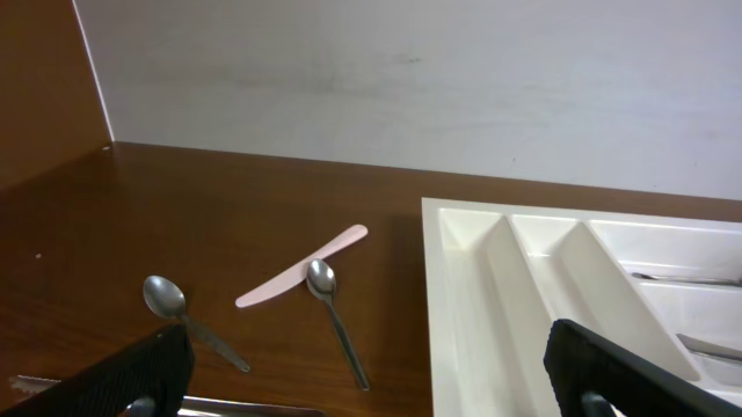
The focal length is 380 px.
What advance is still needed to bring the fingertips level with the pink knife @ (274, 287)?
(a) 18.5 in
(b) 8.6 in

(b) 8.6 in

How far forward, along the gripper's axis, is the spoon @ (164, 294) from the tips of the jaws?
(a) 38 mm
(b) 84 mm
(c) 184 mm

(c) 184 mm

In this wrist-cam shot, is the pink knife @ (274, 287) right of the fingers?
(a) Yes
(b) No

(b) No

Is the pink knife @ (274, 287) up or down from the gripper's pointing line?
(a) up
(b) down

(b) down

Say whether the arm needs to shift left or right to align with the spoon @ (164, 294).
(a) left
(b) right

(a) left

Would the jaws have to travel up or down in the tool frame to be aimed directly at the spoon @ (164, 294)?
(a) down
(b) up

(a) down

